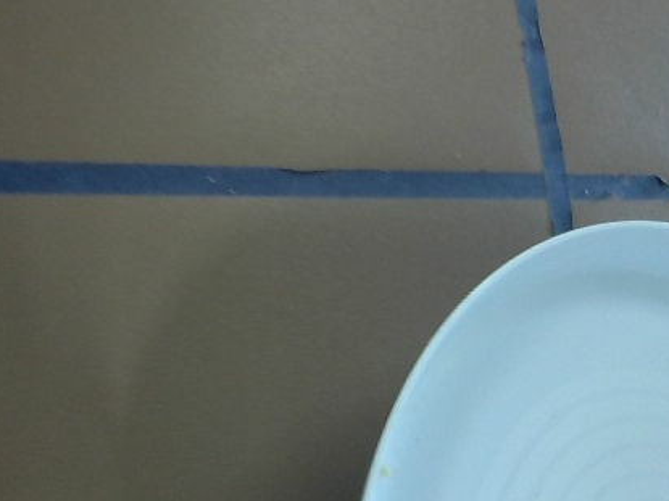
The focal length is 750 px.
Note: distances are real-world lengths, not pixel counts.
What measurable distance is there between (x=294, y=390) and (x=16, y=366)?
78 millimetres

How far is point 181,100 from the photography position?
0.755 feet

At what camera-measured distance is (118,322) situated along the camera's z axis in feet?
0.688

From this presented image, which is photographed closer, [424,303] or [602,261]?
[602,261]

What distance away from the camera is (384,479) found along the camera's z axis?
17.8cm

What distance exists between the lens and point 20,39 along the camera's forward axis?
0.217 metres

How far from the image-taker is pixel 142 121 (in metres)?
0.224

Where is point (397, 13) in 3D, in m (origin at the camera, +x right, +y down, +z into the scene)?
(0.022, -0.085, 0.266)

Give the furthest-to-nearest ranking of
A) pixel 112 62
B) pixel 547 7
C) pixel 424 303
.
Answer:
pixel 547 7 → pixel 424 303 → pixel 112 62

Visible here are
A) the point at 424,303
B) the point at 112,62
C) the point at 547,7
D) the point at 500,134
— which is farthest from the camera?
the point at 547,7

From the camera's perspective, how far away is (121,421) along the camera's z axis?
8.07 inches

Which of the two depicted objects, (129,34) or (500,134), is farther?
(500,134)

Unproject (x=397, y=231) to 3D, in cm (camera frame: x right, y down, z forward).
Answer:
(2.1, -0.6, 24.8)

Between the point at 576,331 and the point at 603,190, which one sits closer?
the point at 576,331

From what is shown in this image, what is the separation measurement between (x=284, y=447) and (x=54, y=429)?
6.5cm

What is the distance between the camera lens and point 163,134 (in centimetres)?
22.6

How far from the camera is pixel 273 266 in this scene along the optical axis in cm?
23.0

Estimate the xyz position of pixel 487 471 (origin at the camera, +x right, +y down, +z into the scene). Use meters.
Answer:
(0.039, 0.057, 0.197)

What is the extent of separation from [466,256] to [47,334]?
135mm

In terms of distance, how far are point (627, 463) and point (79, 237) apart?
0.166 m

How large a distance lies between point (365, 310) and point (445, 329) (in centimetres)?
5.2

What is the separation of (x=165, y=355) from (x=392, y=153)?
0.101 m

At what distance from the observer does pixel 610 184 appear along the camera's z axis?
284 mm
